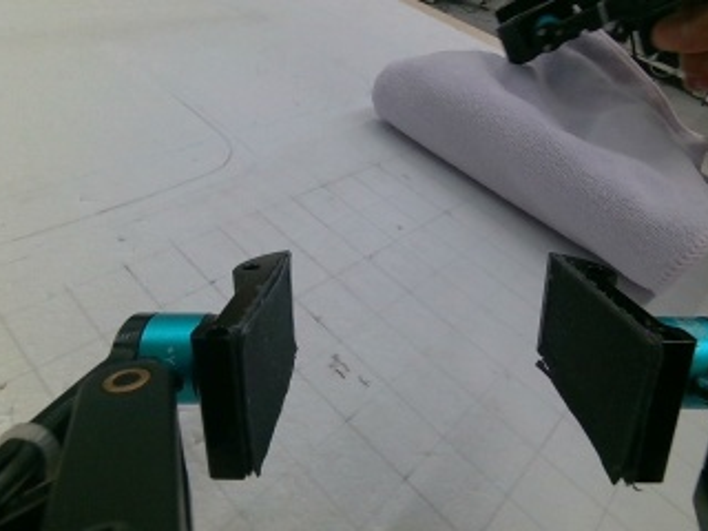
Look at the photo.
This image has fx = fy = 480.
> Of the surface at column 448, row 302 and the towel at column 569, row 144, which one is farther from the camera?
the towel at column 569, row 144
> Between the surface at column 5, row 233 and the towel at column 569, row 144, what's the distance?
about 23.6 centimeters
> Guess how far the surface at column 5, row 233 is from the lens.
about 17.6 centimeters
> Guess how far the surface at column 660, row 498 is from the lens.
about 14.7 centimeters
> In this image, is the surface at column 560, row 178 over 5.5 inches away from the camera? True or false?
true
